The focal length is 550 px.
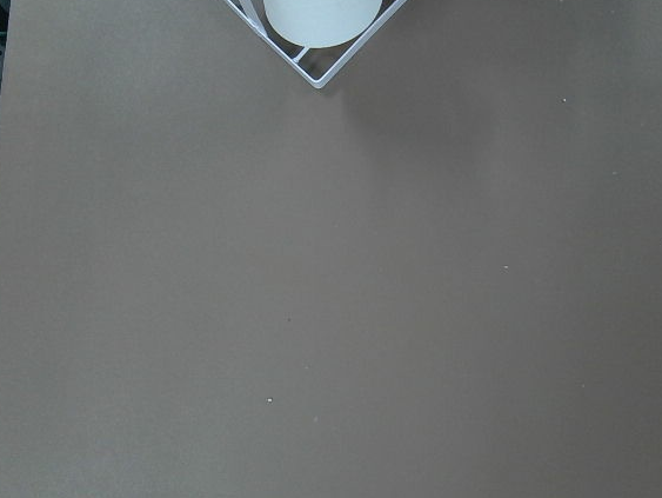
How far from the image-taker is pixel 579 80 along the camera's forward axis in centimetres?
38.9

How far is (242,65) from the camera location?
408mm

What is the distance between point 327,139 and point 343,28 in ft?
0.331

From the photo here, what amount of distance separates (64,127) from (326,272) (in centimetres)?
22.7

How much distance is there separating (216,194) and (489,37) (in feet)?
0.754

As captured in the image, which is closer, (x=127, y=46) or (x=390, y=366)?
(x=390, y=366)

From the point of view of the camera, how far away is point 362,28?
0.317 metres

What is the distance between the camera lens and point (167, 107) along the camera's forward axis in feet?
1.347

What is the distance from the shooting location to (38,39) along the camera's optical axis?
422 millimetres

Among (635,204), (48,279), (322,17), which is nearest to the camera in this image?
(322,17)

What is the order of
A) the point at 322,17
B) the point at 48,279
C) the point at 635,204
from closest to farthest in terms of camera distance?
the point at 322,17 < the point at 635,204 < the point at 48,279

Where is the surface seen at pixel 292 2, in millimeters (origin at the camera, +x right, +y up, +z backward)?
(-21, 132, -294)

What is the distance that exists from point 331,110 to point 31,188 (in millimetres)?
233

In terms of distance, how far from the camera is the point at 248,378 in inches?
15.58

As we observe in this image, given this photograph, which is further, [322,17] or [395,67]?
[395,67]

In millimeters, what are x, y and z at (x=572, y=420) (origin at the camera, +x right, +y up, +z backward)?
(168, -120, -378)

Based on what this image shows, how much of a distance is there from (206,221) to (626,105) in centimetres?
31.4

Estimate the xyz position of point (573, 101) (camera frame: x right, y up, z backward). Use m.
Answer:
(0.174, 0.105, -0.389)

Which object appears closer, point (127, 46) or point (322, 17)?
point (322, 17)

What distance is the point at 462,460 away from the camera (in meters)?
0.382

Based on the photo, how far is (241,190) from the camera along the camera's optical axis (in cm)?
40.3

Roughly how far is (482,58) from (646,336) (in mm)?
228

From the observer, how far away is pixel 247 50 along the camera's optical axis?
408mm
